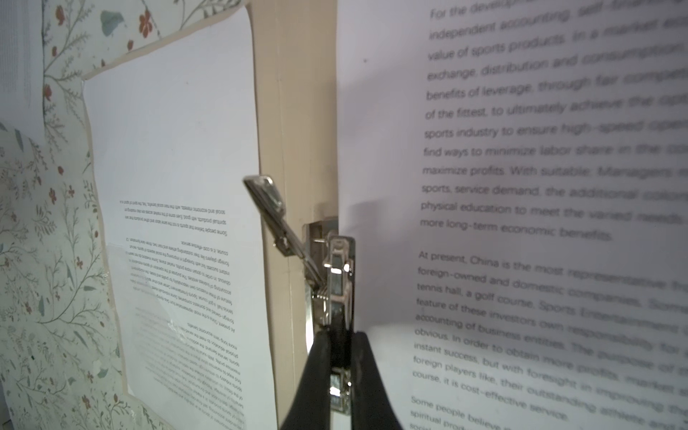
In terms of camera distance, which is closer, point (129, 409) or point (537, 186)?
point (537, 186)

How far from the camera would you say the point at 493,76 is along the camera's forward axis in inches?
3.27

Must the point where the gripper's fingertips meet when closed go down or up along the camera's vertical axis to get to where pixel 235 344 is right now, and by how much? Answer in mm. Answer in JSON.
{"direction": "down", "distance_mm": 34}

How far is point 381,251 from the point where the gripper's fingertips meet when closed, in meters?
0.04

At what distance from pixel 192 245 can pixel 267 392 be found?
0.343 ft

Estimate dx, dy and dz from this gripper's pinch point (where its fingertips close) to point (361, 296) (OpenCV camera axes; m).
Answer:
(0.010, -0.012, 0.019)

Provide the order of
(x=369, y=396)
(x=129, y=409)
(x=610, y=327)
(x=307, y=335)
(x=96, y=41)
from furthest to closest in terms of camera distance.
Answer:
(x=129, y=409) → (x=96, y=41) → (x=307, y=335) → (x=610, y=327) → (x=369, y=396)

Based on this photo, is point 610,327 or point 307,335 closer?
point 610,327

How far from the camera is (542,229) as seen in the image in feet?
0.28

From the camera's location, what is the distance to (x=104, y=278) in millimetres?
246

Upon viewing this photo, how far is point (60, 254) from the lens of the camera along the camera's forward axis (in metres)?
0.28

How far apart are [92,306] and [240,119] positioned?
29.5 cm

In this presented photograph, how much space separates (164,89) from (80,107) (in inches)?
5.36

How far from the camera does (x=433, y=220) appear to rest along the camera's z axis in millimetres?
97

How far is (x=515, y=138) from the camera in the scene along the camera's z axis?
0.273 ft

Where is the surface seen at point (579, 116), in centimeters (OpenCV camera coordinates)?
(7.6, -2.8, 7.7)

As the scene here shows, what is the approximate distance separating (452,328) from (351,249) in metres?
0.05

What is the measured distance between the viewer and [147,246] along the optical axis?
20.0cm

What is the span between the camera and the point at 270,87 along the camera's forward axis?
12.2 centimetres

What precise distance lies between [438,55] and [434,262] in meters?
0.07

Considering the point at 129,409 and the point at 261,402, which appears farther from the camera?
the point at 129,409

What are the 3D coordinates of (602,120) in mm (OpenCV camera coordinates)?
(82, -26, 76)

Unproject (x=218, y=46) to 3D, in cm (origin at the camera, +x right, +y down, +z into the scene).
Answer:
(-7.0, -8.6, 13.6)

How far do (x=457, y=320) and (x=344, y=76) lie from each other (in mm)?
106

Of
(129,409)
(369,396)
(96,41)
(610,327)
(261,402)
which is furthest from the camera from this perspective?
(129,409)

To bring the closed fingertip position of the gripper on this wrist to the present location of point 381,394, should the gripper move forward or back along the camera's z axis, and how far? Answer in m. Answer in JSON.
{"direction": "back", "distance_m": 0.031}

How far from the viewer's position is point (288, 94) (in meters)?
0.12
